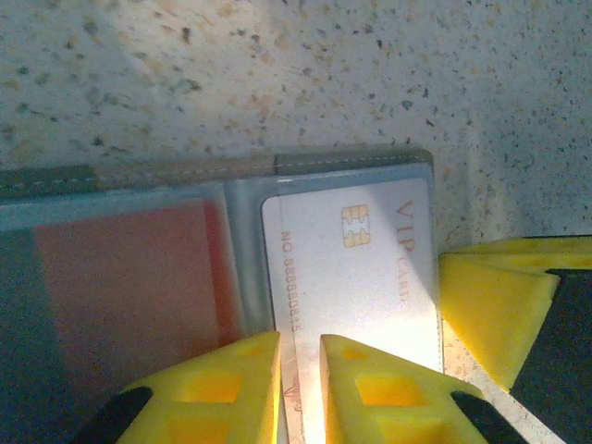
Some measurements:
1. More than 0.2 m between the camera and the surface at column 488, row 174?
no
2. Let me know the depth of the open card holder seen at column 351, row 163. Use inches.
Depth: 4.3 in.
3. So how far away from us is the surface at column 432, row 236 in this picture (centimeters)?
I'd say 12.0 cm.
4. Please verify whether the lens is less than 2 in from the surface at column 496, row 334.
no
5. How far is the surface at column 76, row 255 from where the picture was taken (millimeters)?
Depth: 73 mm.
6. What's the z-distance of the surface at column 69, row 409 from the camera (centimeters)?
7.5 cm or so.
